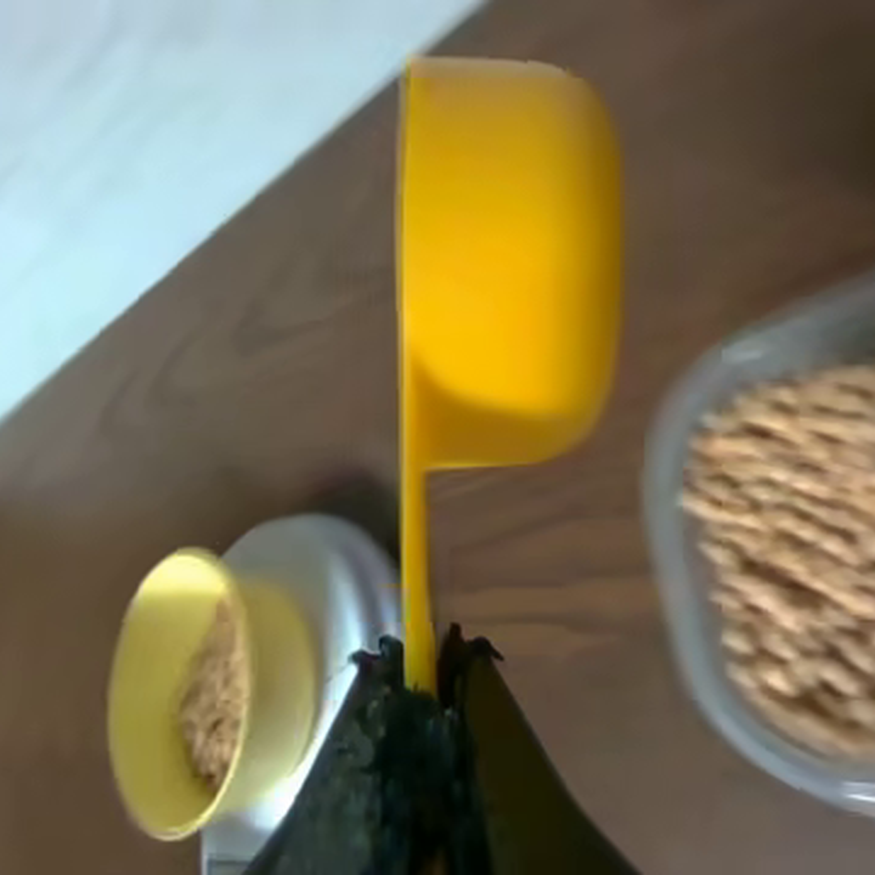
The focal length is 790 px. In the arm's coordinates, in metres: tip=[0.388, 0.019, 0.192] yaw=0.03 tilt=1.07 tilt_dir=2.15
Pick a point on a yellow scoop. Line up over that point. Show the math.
Yellow scoop: pixel (511, 166)
Spot straight below the gripper: (790, 751)
Gap right in the image ≈ 0.026 m (measured in the arm's xy plane; from this camera angle, the point appears left of the landing spot)
Gap up in the image ≈ 0.066 m
Image right, in the arm's axes = (cos(yaw), sin(yaw)) = (cos(0.03), sin(0.03)) = (1.000, 0.030)
Image up, in the arm's axes = (-sin(yaw), cos(yaw)) = (-0.030, 1.000)
Move = gap right · image right + gap up · image up = 0.026 · (1.000, 0.030) + 0.066 · (-0.030, 1.000) = (0.024, 0.067) m
Goal = tip + move = (0.388, 0.019) + (0.024, 0.067) = (0.412, 0.086) m
Distance to move = √(0.024² + 0.067²) = 0.071 m
Lined up already (within 0.02 m)? 0.071 ≥ 0.02, so no
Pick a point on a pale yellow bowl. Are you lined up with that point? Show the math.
Pale yellow bowl: pixel (171, 800)
Spot straight below the gripper: (790, 751)
Gap right in the image ≈ -0.273 m
Gap up in the image ≈ -0.016 m
Image right, in the arm's axes = (cos(yaw), sin(yaw)) = (cos(0.03), sin(0.03)) = (1.000, 0.030)
Image up, in the arm's axes = (-sin(yaw), cos(yaw)) = (-0.030, 1.000)
Move = gap right · image right + gap up · image up = -0.273 · (1.000, 0.030) + (-0.016) · (-0.030, 1.000) = (-0.273, -0.024) m
Goal = tip + move = (0.388, 0.019) + (-0.273, -0.024) = (0.115, -0.005) m
Distance to move = √((-0.273)² + (-0.024)²) = 0.274 m
Lined up (within 0.02 m)? 0.274 ≥ 0.02, so no
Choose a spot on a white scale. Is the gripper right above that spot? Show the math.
White scale: pixel (309, 550)
Spot straight below the gripper: (790, 751)
Gap right in the image ≈ -0.211 m
Gap up in the image ≈ 0.093 m
Image right, in the arm's axes = (cos(yaw), sin(yaw)) = (cos(0.03), sin(0.03)) = (1.000, 0.030)
Image up, in the arm's axes = (-sin(yaw), cos(yaw)) = (-0.030, 1.000)
Move = gap right · image right + gap up · image up = -0.211 · (1.000, 0.030) + 0.093 · (-0.030, 1.000) = (-0.214, 0.087) m
Goal = tip + move = (0.388, 0.019) + (-0.214, 0.087) = (0.174, 0.106) m
Distance to move = √((-0.214)² + 0.087²) = 0.231 m
Lined up (within 0.02 m)? 0.231 ≥ 0.02, so no
